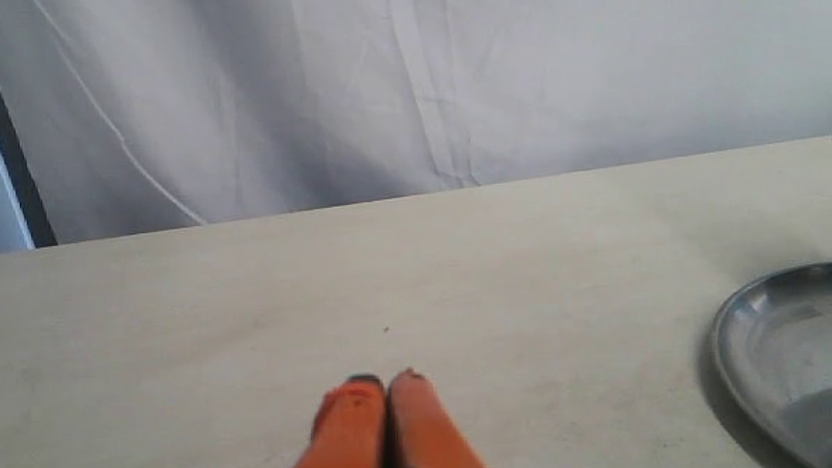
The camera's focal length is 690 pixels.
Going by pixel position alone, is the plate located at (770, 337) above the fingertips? yes
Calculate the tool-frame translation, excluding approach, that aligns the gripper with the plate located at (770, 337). right by 24.5 centimeters and down by 14.1 centimeters
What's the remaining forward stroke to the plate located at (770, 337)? 29.1 centimeters
